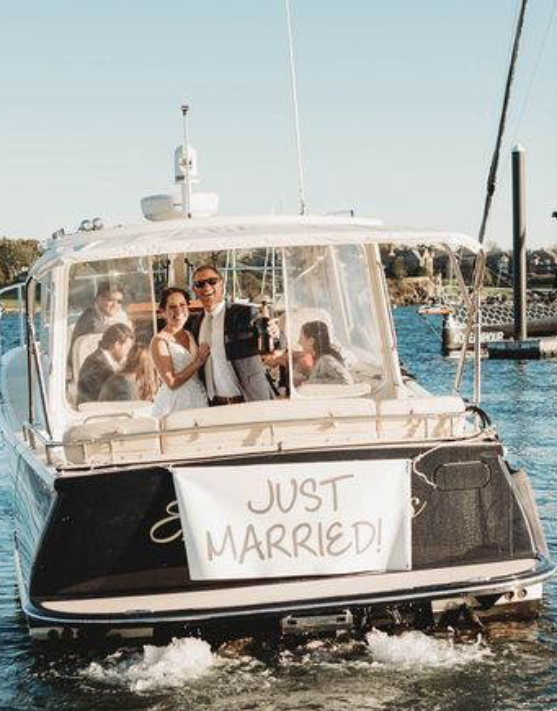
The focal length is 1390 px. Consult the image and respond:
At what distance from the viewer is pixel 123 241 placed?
936cm

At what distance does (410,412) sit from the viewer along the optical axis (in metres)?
8.98

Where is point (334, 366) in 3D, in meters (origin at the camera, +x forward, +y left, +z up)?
(10.25, -0.41, -0.08)

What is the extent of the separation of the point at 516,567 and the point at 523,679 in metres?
0.69

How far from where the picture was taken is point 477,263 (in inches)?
379

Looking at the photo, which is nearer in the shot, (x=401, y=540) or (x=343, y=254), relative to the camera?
(x=401, y=540)

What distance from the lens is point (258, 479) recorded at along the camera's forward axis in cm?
829

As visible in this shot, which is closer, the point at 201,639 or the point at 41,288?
the point at 201,639

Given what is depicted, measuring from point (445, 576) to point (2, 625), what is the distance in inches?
147

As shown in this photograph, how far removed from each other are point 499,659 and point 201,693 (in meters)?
2.03

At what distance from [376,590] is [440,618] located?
30.5 inches

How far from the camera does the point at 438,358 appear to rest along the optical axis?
177 ft

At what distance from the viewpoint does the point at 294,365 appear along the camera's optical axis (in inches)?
394

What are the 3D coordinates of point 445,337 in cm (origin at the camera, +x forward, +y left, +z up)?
(4996, -598, 64)

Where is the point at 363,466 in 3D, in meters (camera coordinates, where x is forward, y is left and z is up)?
(8.40, -0.51, -0.67)

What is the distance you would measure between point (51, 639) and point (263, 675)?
142cm

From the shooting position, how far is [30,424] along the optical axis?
32.4 feet

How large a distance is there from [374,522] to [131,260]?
330cm

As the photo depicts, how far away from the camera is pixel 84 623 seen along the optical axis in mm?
8265

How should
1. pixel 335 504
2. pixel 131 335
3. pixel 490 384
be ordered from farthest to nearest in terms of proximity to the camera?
pixel 490 384 > pixel 131 335 > pixel 335 504

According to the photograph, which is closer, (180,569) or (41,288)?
(180,569)

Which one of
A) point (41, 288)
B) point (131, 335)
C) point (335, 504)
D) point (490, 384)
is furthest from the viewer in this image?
point (490, 384)

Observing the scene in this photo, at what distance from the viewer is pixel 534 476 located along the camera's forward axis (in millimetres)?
18659
